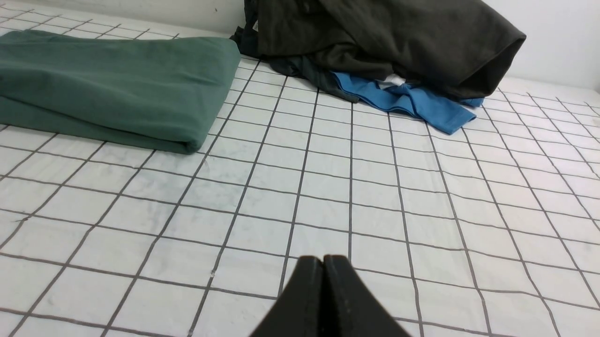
From where the picture was taken, the point at (x=379, y=23) is about 58.8 centimeters away.
The estimated depth of the point at (x=500, y=184) from the camera is 44.4 centimeters.
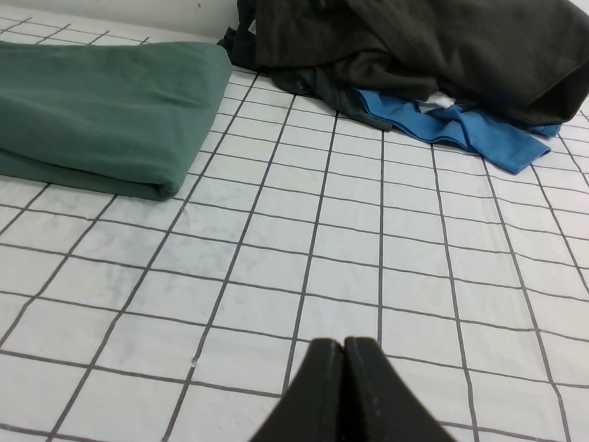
From where the picture was taken, the point at (x=80, y=240) is about 37.1 centimeters away.
The estimated depth of the point at (x=59, y=273) from the camera is 34.3 centimeters.
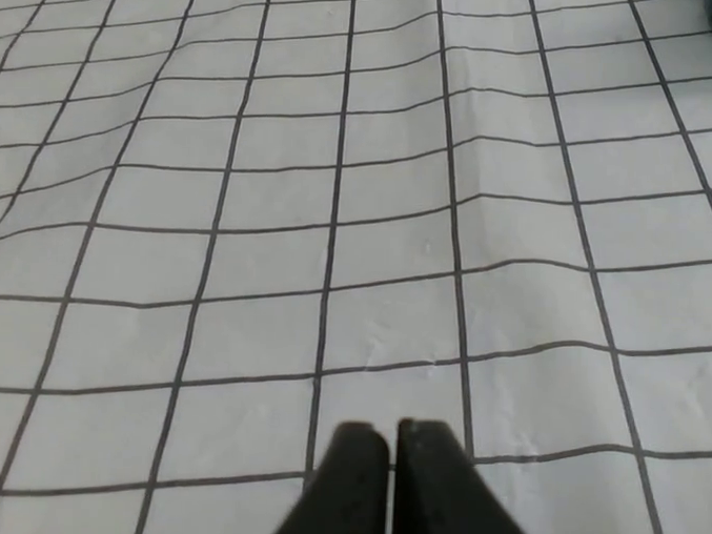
From where the picture was taken, the point at (x=134, y=395) is about 32.0 centimeters away.
The estimated depth of the point at (x=642, y=303) from the camera is 31.9 centimeters.
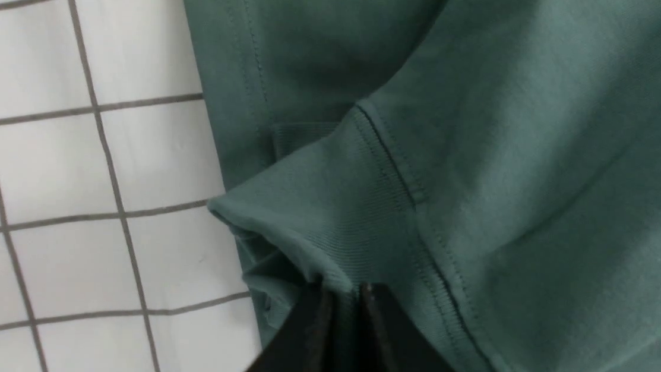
From where the picture was taken, the point at (x=86, y=230) is about 21.8 centimeters away.
The estimated depth of the point at (x=311, y=303) from the camera is 10.4 centimeters.
